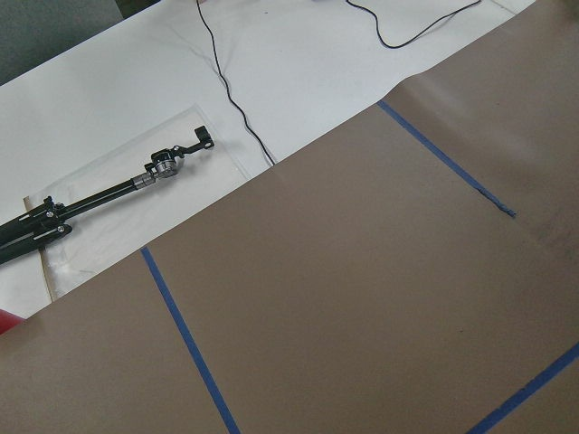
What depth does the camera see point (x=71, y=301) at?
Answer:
0.549 metres
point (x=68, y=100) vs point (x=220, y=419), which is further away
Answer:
point (x=68, y=100)
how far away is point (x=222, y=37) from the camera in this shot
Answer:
0.932 metres
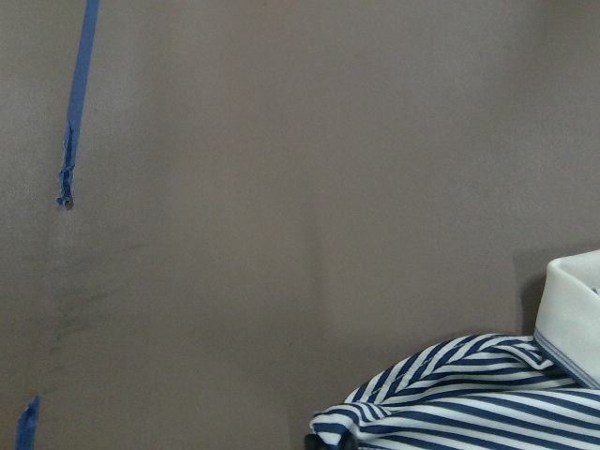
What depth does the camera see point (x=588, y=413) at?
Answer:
0.188 metres
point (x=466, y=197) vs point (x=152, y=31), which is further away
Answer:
point (x=152, y=31)
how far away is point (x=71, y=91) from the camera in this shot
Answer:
0.284 metres
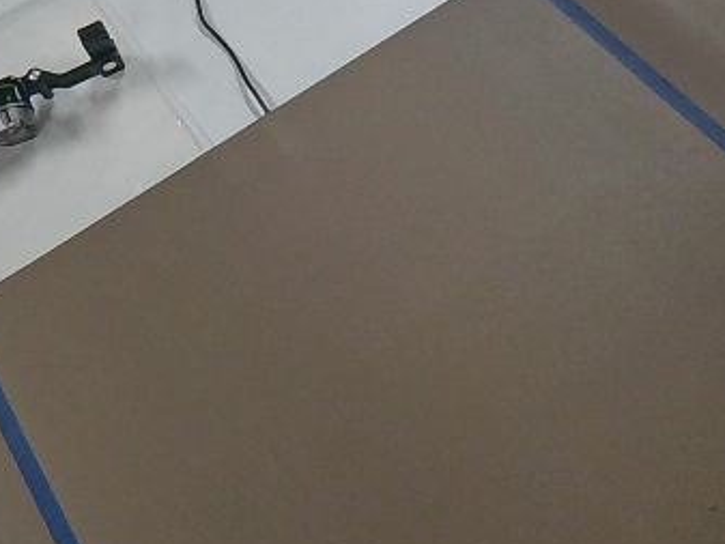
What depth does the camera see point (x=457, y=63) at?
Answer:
0.595 metres
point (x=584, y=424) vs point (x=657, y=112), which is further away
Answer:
point (x=657, y=112)
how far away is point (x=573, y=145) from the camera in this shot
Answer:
0.558 metres
